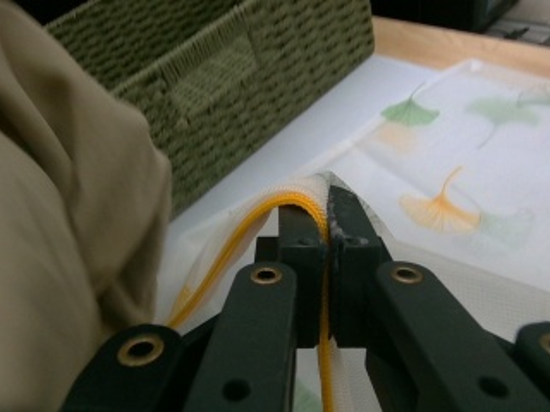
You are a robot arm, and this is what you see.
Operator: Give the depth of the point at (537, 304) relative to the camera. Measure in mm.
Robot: 200 mm.
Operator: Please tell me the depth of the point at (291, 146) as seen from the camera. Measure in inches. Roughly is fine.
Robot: 14 in.
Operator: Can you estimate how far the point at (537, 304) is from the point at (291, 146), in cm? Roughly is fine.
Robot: 23 cm.
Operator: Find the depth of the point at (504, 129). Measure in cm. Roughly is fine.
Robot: 28 cm.
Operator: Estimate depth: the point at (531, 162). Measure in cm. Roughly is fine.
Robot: 26 cm.
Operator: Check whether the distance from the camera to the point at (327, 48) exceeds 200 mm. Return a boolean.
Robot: True
